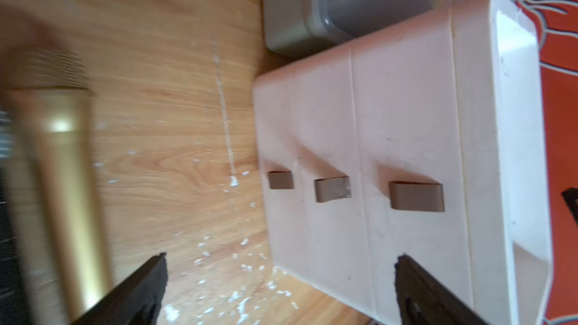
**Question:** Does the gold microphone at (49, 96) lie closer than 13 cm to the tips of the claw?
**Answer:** No.

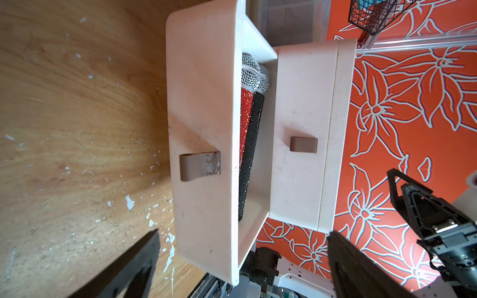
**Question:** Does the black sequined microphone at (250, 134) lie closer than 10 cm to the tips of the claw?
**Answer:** No.

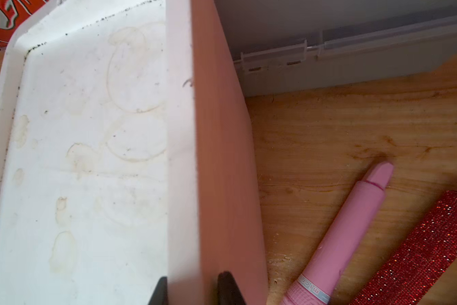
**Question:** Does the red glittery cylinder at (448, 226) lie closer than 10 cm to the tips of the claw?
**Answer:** No.

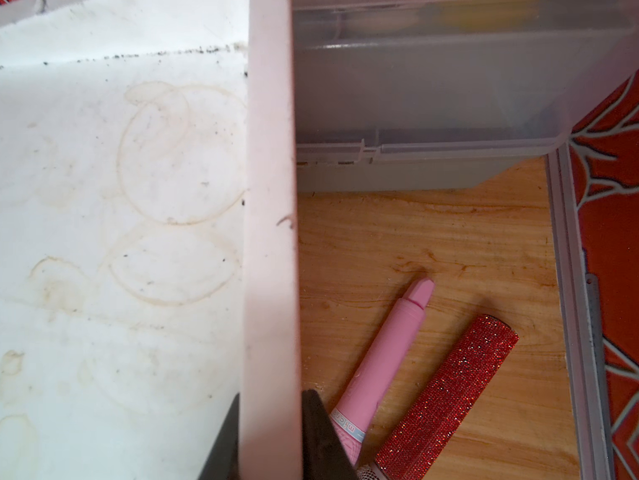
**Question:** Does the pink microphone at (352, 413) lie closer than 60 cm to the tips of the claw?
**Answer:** Yes.

